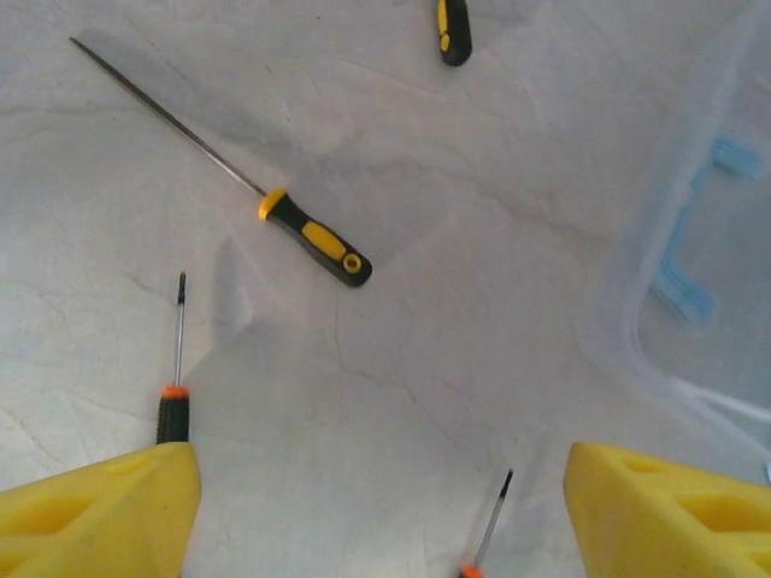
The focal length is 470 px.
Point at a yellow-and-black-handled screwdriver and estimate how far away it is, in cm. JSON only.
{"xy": [451, 18], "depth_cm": 25.6}
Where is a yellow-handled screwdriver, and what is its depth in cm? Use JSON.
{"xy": [322, 243], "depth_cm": 21.9}
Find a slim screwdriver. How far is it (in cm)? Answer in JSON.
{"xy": [175, 397], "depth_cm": 19.7}
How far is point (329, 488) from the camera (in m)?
0.220
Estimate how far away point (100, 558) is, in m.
0.062
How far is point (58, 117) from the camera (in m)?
0.207
